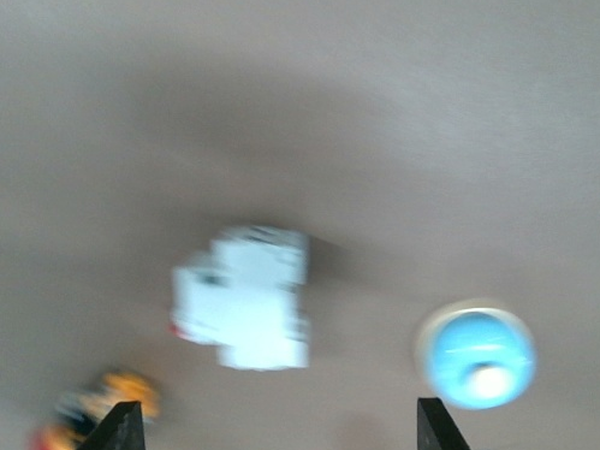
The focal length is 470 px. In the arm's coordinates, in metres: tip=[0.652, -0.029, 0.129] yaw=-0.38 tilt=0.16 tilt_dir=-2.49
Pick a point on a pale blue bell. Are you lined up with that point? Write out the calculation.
Pale blue bell: at (476, 356)
Spot straight below the gripper: (308, 280)
Error right in the image ≈ 0.097 m
Error up in the image ≈ -0.033 m
Image right, in the arm's axes = (cos(yaw), sin(yaw)) = (cos(-0.38), sin(-0.38)) = (0.929, -0.371)
Image up, in the arm's axes = (-sin(yaw), cos(yaw)) = (0.371, 0.929)
Move = error right · image right + error up · image up = 0.097 · (0.929, -0.371) + (-0.033) · (0.371, 0.929) = (0.078, -0.067) m
Target = tip + move = (0.652, -0.029) + (0.078, -0.067) = (0.730, -0.096) m
Distance to move = √(0.078² + (-0.067)²) = 0.103 m
Lined up (within 0.02 m)? 0.103 ≥ 0.02, so no
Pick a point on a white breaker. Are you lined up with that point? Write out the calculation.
White breaker: at (245, 298)
Spot straight below the gripper: (308, 280)
Error right in the image ≈ -0.033 m
Error up in the image ≈ 0.001 m
Image right, in the arm's axes = (cos(yaw), sin(yaw)) = (cos(-0.38), sin(-0.38)) = (0.929, -0.371)
Image up, in the arm's axes = (-sin(yaw), cos(yaw)) = (0.371, 0.929)
Move = error right · image right + error up · image up = -0.033 · (0.929, -0.371) + 0.001 · (0.371, 0.929) = (-0.030, 0.013) m
Target = tip + move = (0.652, -0.029) + (-0.030, 0.013) = (0.622, -0.016) m
Distance to move = √((-0.030)² + 0.013²) = 0.033 m
Lined up (within 0.02 m)? 0.033 ≥ 0.02, so no
